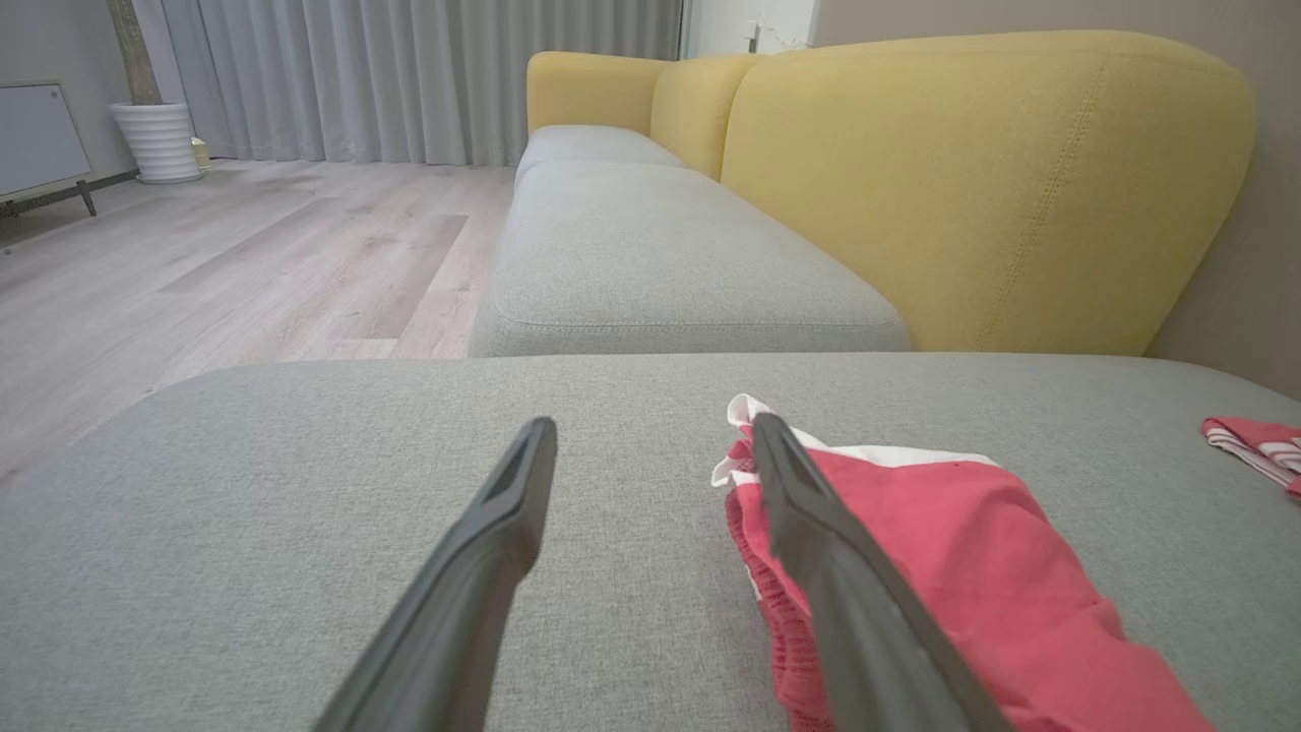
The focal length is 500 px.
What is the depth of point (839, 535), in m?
0.074
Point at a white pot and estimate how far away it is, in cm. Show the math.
Position in the image: (156, 123)
Endpoints: (131, 146), (190, 134)
Size in pixels = sqrt((190 - 131)^2 + (146 - 134)^2) = 60 px
Physical size ≈ 27.3 cm
Depth = focal length * physical size / size in pixels = 500 * 27.3 / 60 = 227.5 cm
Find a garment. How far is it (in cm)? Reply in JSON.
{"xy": [955, 520], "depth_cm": 18.8}
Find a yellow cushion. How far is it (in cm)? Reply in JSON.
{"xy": [1009, 169], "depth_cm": 55.0}
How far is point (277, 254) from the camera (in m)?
1.619
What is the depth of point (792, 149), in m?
1.052
